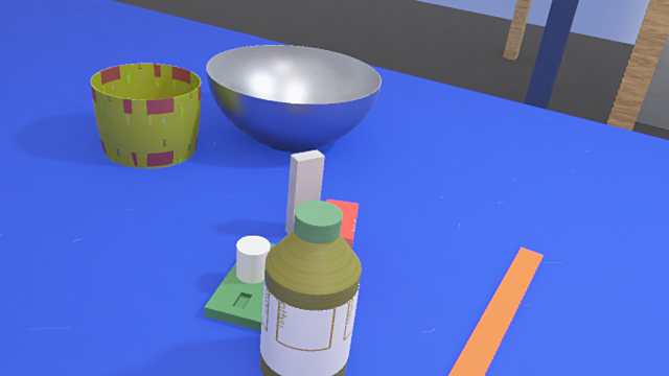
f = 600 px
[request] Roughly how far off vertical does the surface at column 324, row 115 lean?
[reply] ~11°
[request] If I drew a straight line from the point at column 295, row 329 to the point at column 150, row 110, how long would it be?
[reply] ~13.4 in
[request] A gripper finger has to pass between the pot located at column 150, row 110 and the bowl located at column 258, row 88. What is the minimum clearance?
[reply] ~0.4 in
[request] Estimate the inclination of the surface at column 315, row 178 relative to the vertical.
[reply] ~0°
